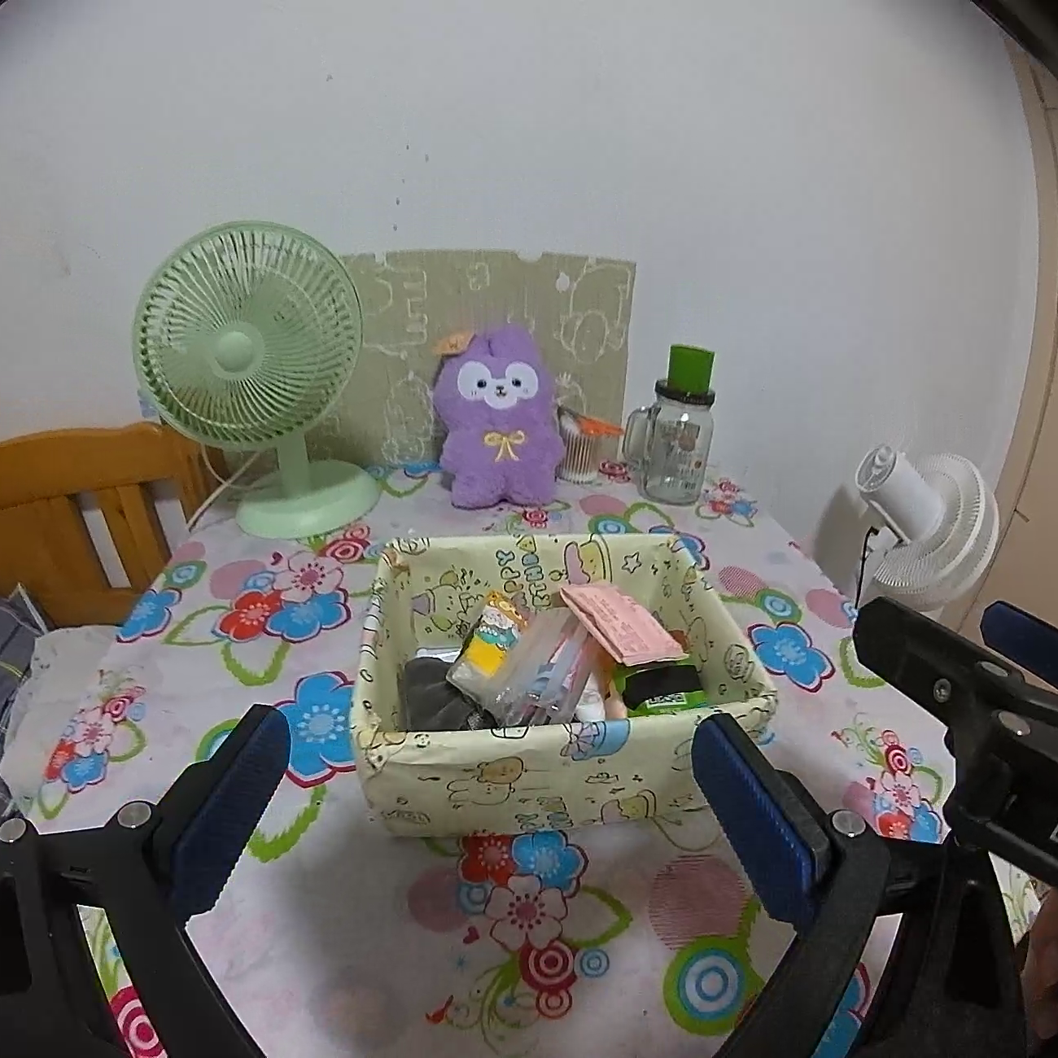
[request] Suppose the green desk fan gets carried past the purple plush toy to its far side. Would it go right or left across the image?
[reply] Right.
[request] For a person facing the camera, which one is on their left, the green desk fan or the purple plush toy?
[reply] The purple plush toy.
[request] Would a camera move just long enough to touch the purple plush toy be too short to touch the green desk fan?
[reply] No.
